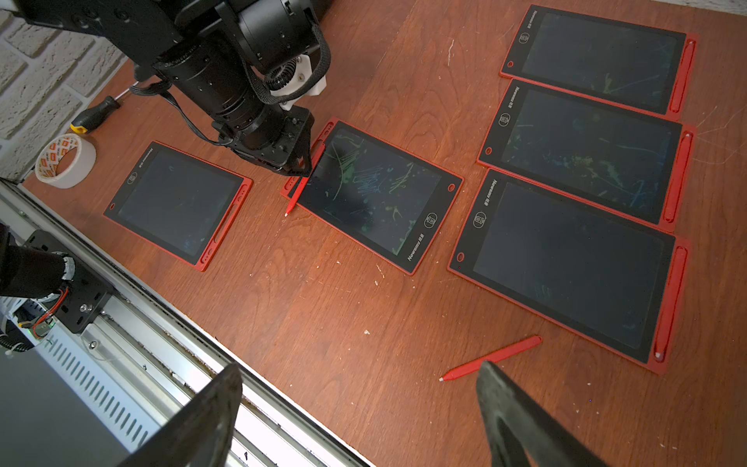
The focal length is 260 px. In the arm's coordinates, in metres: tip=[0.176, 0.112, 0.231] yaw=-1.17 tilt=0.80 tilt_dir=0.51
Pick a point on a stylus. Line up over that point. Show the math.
Stylus: pixel (301, 187)
Going straight down, the gripper lands at: (387, 344)
Error right in the image ≈ -0.118 m
Error up in the image ≈ 0.193 m
Image right, in the arm's axes = (cos(yaw), sin(yaw)) = (cos(-1.17), sin(-1.17)) = (0.390, -0.921)
Image up, in the arm's axes = (-sin(yaw), cos(yaw)) = (0.921, 0.390)
Move = error right * image right + error up * image up = -0.118 * (0.390, -0.921) + 0.193 * (0.921, 0.390) = (0.132, 0.184) m
Goal = tip + move = (0.176, 0.112) + (0.132, 0.184) = (0.308, 0.296) m
Distance to move = sqrt(0.132^2 + 0.184^2) = 0.226 m
Already lined up (within 0.02 m)? 0.226 >= 0.02, so no
